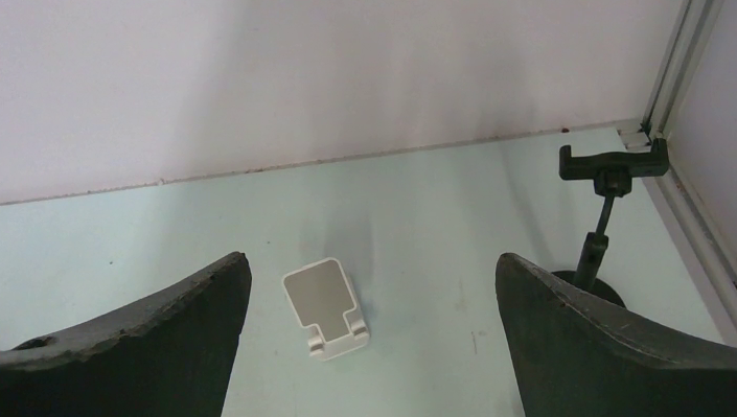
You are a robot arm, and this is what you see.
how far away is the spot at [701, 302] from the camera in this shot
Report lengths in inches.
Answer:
18.5 inches
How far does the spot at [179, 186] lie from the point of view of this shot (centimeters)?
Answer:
76.0 centimeters
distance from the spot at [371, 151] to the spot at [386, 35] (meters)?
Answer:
0.200 meters
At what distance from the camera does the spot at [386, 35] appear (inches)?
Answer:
22.5 inches
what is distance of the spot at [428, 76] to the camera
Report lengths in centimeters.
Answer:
62.0 centimeters
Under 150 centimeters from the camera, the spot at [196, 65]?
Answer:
yep
